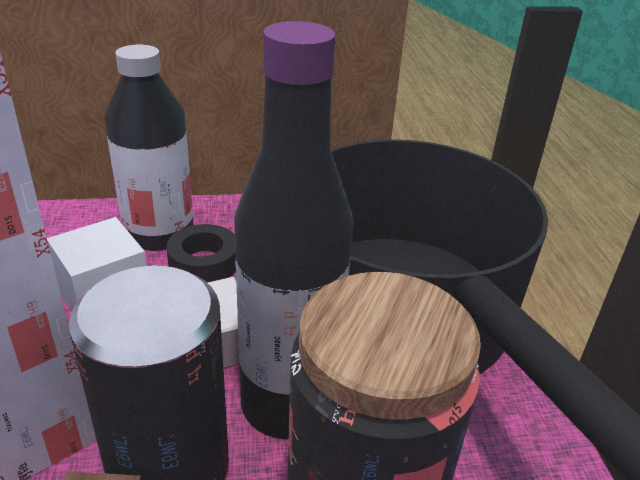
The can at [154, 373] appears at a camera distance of 0.266 m.
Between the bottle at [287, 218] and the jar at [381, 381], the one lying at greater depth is the bottle.
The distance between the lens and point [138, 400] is 0.273 m.
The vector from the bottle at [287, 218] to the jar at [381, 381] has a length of 0.095 m.
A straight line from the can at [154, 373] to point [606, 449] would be 0.185 m long.
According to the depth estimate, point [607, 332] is 0.762 m from the camera.
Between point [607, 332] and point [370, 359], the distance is 0.622 m.
